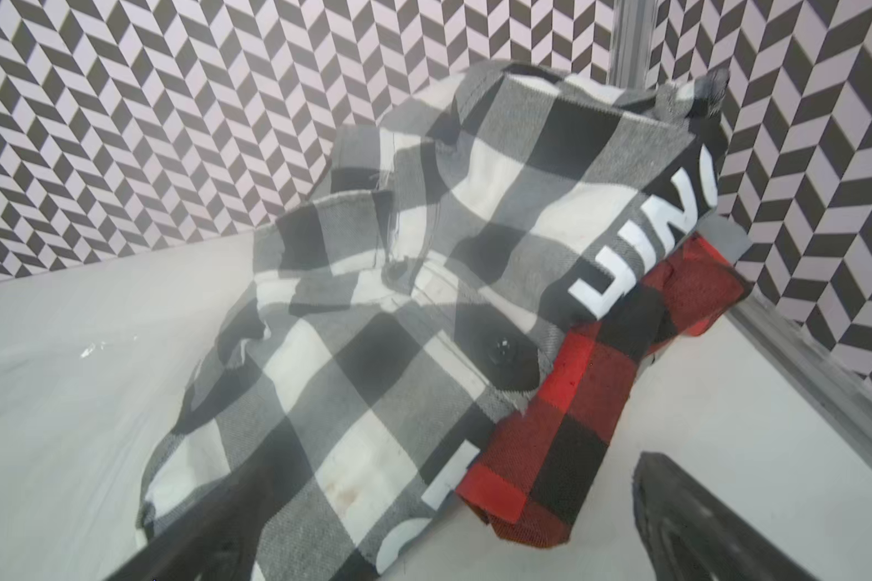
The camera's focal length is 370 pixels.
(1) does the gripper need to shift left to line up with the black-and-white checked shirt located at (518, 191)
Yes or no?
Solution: no
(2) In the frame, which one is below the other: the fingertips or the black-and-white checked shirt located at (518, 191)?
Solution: In the frame, the fingertips are below the black-and-white checked shirt located at (518, 191).
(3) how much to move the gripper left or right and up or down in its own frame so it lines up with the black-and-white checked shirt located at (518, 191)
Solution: It's 2.4 in to the right and 0.8 in up.
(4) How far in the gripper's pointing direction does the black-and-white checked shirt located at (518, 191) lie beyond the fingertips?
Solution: Close to 6.0 in.
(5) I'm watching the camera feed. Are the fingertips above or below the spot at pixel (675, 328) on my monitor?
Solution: The fingertips appear below the spot at pixel (675, 328) in the frame.
